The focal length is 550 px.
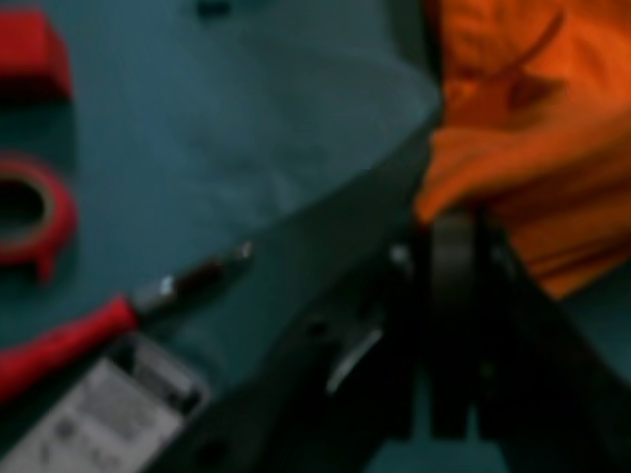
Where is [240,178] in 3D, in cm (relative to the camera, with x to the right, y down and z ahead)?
(-3.6, -2.9, 30.0)

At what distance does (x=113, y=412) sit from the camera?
10.06 inches

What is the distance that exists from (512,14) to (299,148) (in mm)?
145

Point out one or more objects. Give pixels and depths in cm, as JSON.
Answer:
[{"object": "red tape roll", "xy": [7, 210], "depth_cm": 29.5}]

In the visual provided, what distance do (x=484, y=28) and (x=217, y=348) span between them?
22.6 centimetres

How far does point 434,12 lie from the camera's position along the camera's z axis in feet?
1.04

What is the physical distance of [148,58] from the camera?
1.027ft

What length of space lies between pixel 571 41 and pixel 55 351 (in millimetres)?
310

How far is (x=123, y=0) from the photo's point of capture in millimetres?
319

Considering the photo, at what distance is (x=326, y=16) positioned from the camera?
320 millimetres

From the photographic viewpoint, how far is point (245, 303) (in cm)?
28.4

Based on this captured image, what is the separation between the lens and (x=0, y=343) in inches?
11.07

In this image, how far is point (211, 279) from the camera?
284 millimetres

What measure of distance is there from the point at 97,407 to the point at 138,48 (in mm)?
179

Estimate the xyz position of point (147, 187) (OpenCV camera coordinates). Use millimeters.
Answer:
(-79, -23, 299)
